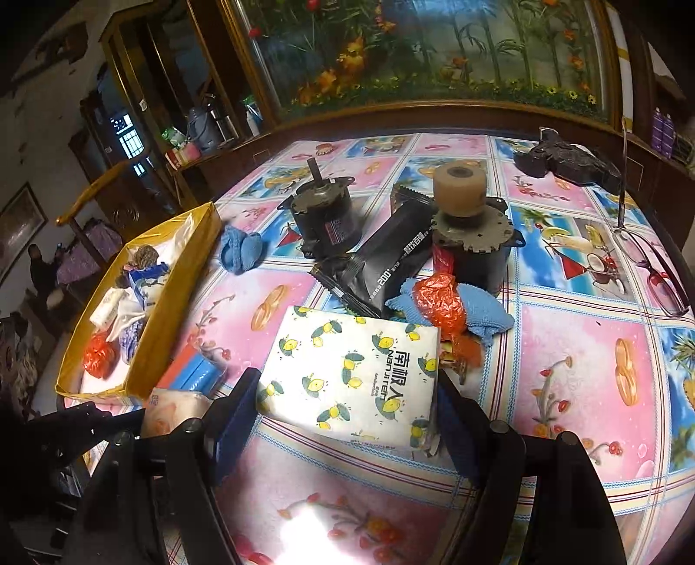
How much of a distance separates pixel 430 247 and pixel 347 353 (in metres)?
0.138

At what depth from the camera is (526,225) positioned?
220 millimetres

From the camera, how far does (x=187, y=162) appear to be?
1.573m

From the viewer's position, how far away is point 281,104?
1.221 metres

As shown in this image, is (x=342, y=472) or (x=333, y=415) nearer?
(x=333, y=415)

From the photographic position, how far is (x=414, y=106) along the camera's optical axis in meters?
0.922

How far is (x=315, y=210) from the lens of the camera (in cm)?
22.3

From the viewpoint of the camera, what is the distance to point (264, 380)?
107 millimetres

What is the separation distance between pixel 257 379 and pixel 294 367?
18 millimetres

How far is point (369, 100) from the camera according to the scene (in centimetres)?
103.3

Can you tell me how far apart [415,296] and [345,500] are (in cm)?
13.1

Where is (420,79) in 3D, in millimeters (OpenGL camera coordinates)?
(356, 1020, -877)

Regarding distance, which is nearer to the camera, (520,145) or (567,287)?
(567,287)

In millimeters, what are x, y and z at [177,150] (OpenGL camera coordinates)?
(-1271, 1150, -1519)

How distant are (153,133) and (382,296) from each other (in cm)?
240.6

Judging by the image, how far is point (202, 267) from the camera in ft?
1.049

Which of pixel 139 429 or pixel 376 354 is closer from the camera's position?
pixel 376 354

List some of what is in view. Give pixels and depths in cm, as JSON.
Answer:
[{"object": "white pack", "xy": [352, 374], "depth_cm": 10.3}, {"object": "yellow box", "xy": [174, 304], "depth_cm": 24.8}]
